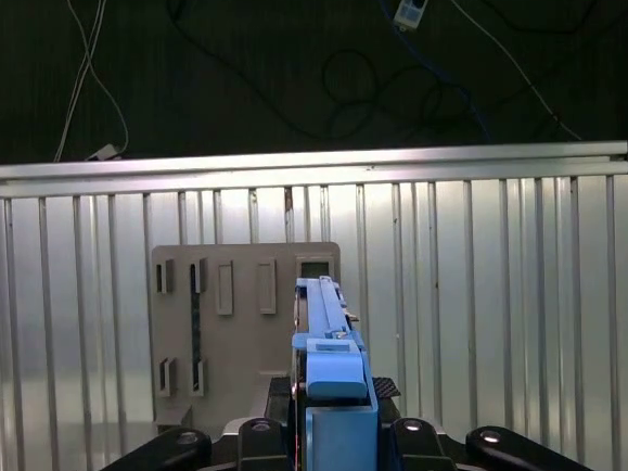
Tell me: the surface at (225, 266) or the surface at (69, 43), which is nearer the camera? Answer in a sentence.
Answer: Out of the surface at (225, 266) and the surface at (69, 43), closest to the camera is the surface at (225, 266).
Is the surface at (466, 157) nearer the camera than the surface at (417, 2) is? True or false?
Answer: True
How far is the surface at (489, 251) from where the picture was taken? Answer in a sentence.
Answer: The surface at (489, 251) has a depth from the camera of 0.486 meters.
Estimate the distance from the camera to the surface at (263, 234). Answer in a sentence.
Answer: The distance from the camera to the surface at (263, 234) is 0.480 meters.
Calculate the distance from the surface at (225, 266) to the surface at (69, 43). Answer in a sentence.
Answer: The direct distance between the surface at (225, 266) and the surface at (69, 43) works out to 1.241 meters.
distance the surface at (263, 234) and the surface at (417, 2)
Answer in a sentence.
Answer: In the real scene, the surface at (263, 234) and the surface at (417, 2) are separated by 1.142 meters, point to point.
What's the distance from my viewpoint to the surface at (263, 173)? Answer in a sentence.
Answer: In this image, the depth of the surface at (263, 173) is roughly 0.479 meters.
